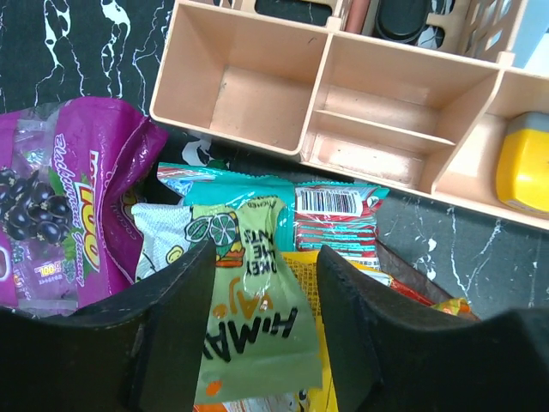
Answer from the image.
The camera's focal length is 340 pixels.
The depth of the spot at pixel (478,57) is 7 inches.
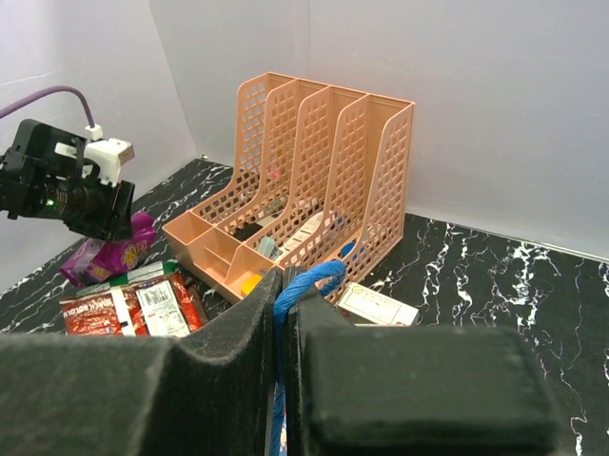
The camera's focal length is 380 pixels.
The depth of the spot at pixel (257,59) is 31 inches.
